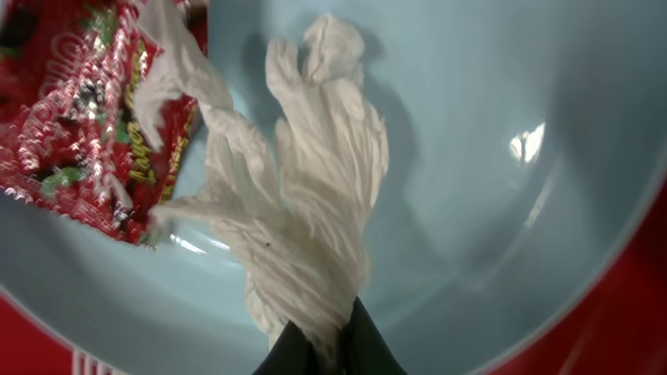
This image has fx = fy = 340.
<question>Tell me how much farther the gripper must advance to line up with the plate at (x=517, y=83).</question>
<answer>0.015 meters</answer>
<question>how far left right up down to get on the plate at (x=517, y=83)</question>
<answer>0.047 meters to the right; 0.060 meters up</answer>
